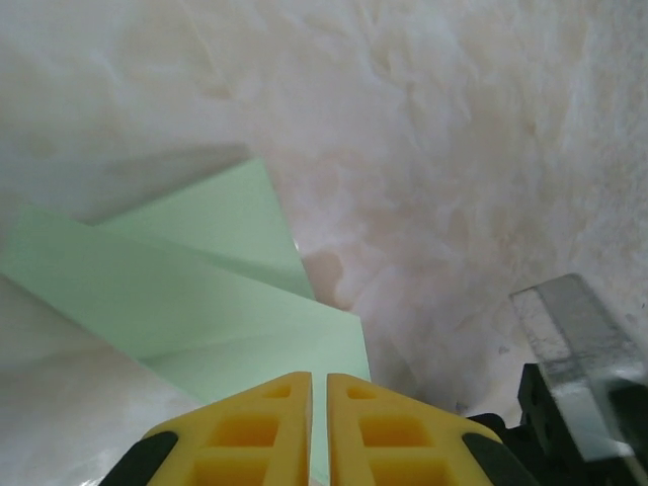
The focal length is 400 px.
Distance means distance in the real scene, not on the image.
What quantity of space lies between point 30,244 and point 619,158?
19.31 inches

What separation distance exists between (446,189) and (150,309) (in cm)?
15.8

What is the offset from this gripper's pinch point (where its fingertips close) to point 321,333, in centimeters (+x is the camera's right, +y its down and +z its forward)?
(0.1, 0.0, 6.4)

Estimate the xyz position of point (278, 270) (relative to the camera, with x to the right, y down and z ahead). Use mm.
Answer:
(-14, 9, 145)

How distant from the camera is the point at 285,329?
14.7 centimetres

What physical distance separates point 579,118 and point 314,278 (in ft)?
1.010

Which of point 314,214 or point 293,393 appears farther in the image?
point 314,214

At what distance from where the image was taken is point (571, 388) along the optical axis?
90mm

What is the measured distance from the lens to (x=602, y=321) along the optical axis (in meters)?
0.098

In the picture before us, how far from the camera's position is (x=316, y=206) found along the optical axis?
6.16 inches

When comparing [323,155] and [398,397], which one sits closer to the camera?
[398,397]

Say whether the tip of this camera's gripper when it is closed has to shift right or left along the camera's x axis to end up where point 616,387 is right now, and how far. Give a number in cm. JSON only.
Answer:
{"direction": "right", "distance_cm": 6.5}

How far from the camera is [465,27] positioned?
22.2 cm

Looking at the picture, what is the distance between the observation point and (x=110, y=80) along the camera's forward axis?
0.110 meters

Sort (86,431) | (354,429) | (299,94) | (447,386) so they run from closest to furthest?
(354,429)
(86,431)
(299,94)
(447,386)

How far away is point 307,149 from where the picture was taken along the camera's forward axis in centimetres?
15.3

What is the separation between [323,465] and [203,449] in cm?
12.1

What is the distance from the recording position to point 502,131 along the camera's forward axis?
24.9cm

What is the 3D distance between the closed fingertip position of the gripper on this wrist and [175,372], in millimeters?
53

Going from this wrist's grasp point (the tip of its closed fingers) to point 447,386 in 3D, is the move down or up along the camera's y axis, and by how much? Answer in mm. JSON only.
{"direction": "down", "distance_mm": 41}

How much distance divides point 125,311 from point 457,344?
0.566 feet

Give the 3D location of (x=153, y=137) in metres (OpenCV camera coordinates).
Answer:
(-0.049, -0.032, 0.118)

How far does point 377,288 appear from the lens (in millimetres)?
178

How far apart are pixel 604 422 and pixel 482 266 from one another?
0.490ft

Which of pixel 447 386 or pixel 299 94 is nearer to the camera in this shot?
pixel 299 94

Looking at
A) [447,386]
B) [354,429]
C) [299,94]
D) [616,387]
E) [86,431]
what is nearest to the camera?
[354,429]

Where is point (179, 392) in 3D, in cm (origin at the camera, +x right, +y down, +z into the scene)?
(-4.3, 4.5, 12.3)
